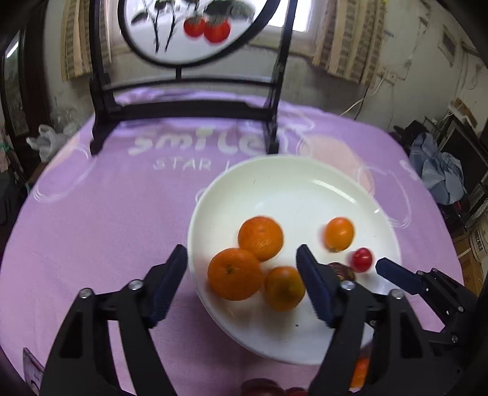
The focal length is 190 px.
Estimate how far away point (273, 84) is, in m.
0.267
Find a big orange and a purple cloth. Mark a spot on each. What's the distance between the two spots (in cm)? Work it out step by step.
Big orange: pixel (235, 273), depth: about 13.7 cm
Purple cloth: pixel (106, 213), depth: about 20.0 cm
Gap in the image plane: about 17.5 cm
Depth gap = 20.0 - 13.7 = 6.3 cm
Straight-line distance = sqrt(gap in the image plane^2 + depth gap^2) = sqrt(17.5^2 + 6.3^2) = 18.6 cm
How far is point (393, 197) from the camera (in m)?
0.271
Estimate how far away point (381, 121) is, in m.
0.880
